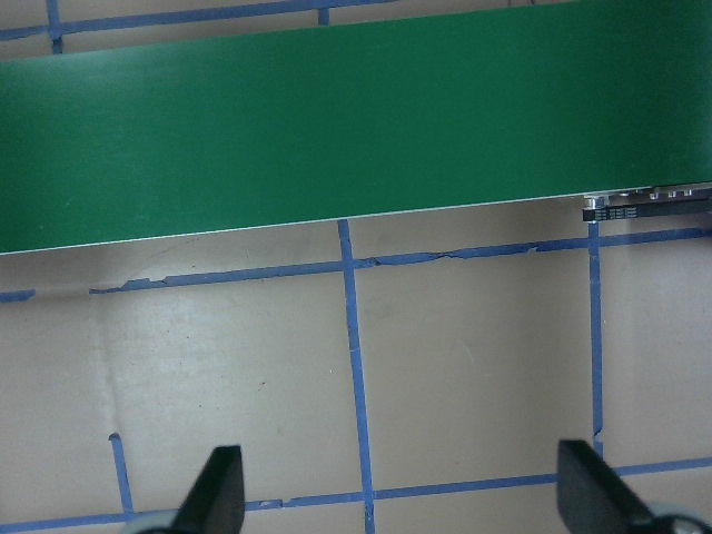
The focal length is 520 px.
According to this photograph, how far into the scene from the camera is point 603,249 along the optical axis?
500 millimetres

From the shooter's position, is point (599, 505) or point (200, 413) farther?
point (200, 413)

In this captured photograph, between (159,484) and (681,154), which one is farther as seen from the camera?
(159,484)

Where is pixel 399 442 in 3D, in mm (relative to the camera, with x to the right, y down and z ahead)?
(42, 178, 525)

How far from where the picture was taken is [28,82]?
1.319ft

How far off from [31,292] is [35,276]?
0.016 meters

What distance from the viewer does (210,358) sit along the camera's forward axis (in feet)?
1.668

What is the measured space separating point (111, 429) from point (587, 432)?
1.578 ft

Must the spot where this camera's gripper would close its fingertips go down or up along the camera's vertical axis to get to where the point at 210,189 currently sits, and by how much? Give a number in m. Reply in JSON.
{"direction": "up", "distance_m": 0.120}

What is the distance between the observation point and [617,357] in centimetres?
51.6

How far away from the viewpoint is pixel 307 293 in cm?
50.1

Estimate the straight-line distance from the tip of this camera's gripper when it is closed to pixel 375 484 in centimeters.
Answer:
40.6

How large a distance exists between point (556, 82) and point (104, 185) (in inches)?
14.55

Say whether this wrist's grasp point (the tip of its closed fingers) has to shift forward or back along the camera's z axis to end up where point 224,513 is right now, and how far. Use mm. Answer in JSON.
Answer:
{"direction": "back", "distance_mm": 34}

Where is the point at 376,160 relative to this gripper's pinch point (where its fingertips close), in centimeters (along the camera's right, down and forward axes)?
(0.3, -14.3, 25.5)

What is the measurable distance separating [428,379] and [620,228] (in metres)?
0.236

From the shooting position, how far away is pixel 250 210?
1.373 ft

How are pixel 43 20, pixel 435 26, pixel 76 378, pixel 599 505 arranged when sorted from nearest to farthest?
pixel 599 505, pixel 435 26, pixel 43 20, pixel 76 378

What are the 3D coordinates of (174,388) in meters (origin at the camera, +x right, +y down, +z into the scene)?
(-0.182, 0.120, 0.512)

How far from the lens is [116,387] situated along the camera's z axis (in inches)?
20.10

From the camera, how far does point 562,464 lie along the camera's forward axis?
0.140 m

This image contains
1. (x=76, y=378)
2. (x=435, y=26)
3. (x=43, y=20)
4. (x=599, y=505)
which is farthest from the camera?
(x=76, y=378)

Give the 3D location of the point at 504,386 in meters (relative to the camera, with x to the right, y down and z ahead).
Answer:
(0.146, 0.120, 0.519)

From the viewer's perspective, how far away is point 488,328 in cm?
51.0

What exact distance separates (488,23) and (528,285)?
0.786 ft

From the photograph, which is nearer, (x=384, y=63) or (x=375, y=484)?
(x=384, y=63)

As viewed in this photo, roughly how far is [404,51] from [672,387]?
0.421m
